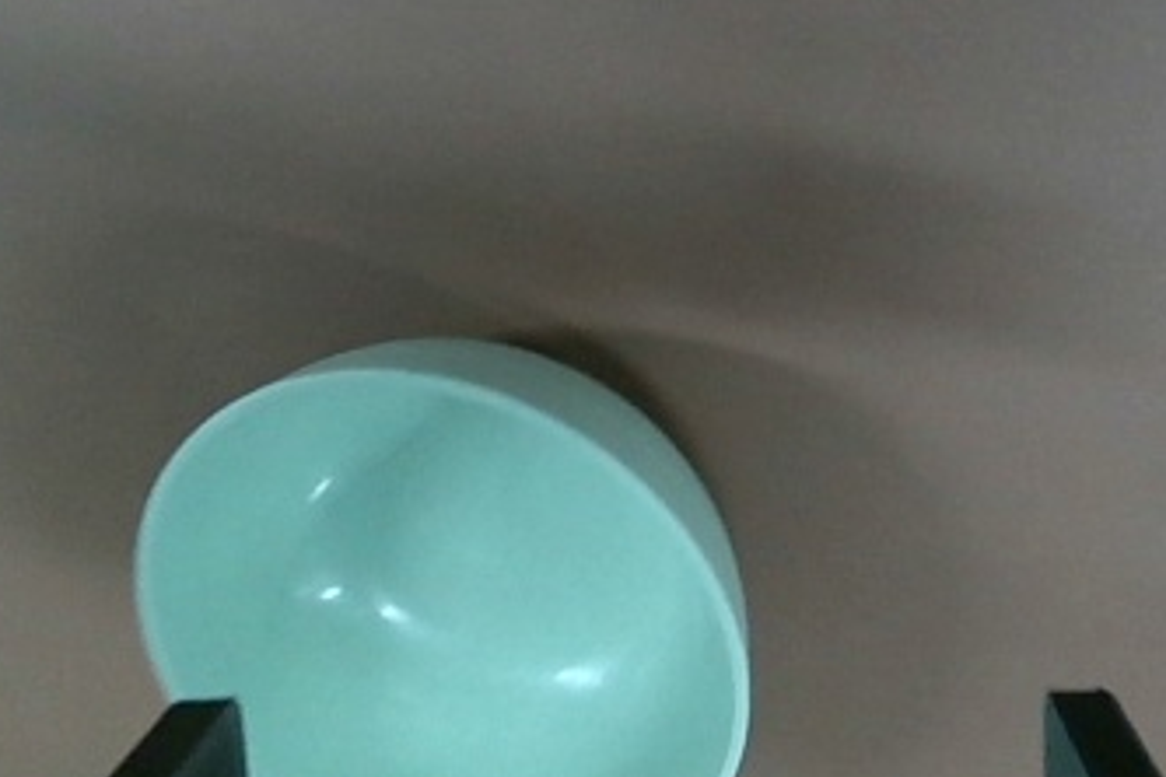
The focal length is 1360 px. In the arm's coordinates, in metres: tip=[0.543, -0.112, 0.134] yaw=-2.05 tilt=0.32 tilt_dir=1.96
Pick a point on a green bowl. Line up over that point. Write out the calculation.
Green bowl: at (456, 579)
Going straight down, the gripper lands at: (822, 263)
Offset right in the image: about -0.089 m
Offset up in the image: about -0.090 m
Image right, in the arm's axes = (cos(yaw), sin(yaw)) = (cos(-2.05), sin(-2.05)) = (-0.461, -0.887)
Image up, in the arm's axes = (-sin(yaw), cos(yaw)) = (0.887, -0.461)
Move = offset right * image right + offset up * image up = -0.089 * (-0.461, -0.887) + (-0.090) * (0.887, -0.461) = (-0.039, 0.120) m
Goal = tip + move = (0.543, -0.112) + (-0.039, 0.120) = (0.504, 0.008) m
Distance to move = sqrt((-0.039)^2 + 0.120^2) = 0.126 m
Lined up to begin with (within 0.02 m)? 0.126 >= 0.02, so no
